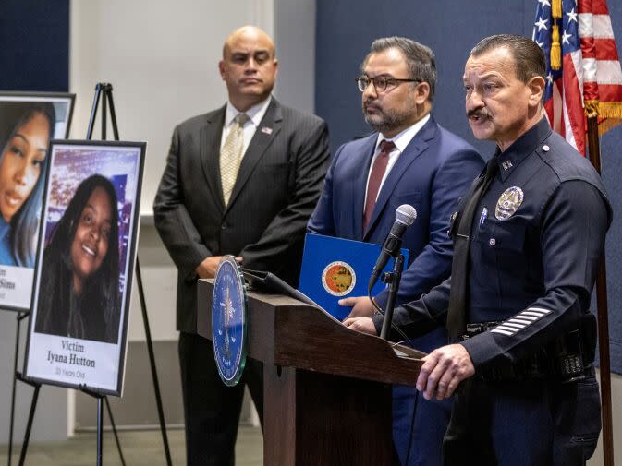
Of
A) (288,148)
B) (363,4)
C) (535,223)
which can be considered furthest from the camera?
(363,4)

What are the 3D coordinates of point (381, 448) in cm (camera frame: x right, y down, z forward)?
(15, 47, 463)

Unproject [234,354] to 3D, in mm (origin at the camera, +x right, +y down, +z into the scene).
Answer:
(-168, 267, 4668)

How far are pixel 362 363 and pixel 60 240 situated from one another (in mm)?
3328

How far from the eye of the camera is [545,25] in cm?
646

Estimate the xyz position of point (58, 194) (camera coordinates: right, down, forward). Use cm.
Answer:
(-91, -14, 767)

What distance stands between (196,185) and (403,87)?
182cm

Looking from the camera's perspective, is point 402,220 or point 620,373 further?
point 620,373

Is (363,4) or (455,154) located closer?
(455,154)

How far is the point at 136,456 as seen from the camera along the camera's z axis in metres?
10.3

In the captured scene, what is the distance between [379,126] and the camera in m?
6.54

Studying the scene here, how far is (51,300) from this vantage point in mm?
7443

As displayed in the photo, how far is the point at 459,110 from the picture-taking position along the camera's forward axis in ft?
29.4

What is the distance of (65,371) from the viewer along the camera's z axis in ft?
23.8

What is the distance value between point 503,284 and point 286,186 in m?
3.56

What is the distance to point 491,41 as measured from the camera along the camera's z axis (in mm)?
4776

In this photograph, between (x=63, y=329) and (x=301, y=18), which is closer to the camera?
(x=63, y=329)

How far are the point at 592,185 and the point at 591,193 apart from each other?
1.4 inches

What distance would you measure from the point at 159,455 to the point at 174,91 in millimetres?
2116

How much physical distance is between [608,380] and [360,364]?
200 cm

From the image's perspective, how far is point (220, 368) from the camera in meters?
4.86

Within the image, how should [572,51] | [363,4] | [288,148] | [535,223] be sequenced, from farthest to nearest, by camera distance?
[363,4], [288,148], [572,51], [535,223]

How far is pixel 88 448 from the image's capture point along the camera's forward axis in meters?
10.5
